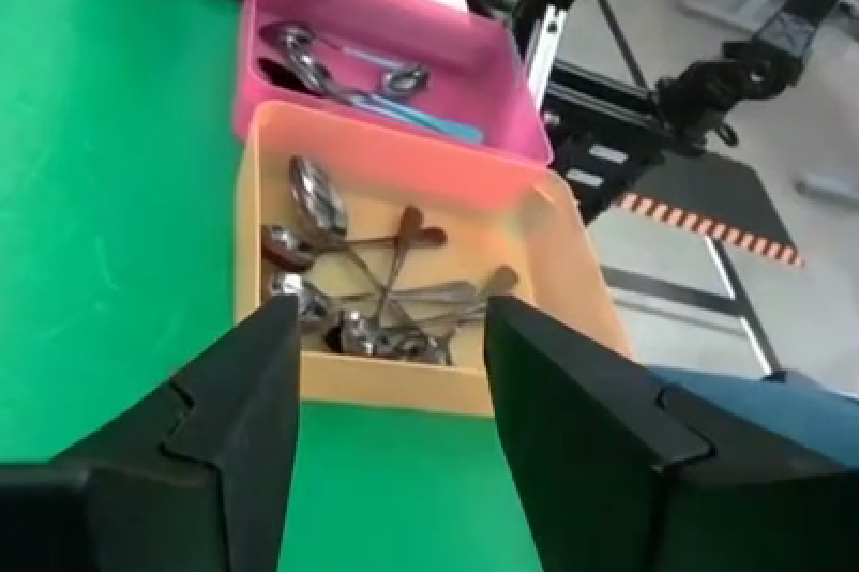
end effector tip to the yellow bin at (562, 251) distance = 43.7 centimetres
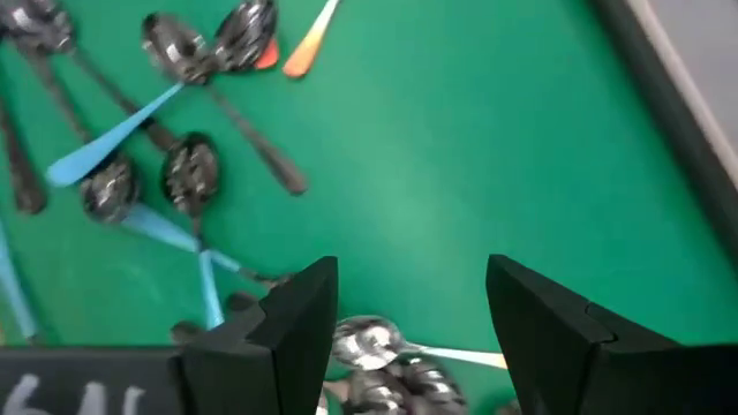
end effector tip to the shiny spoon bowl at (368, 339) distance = 14.8 centimetres
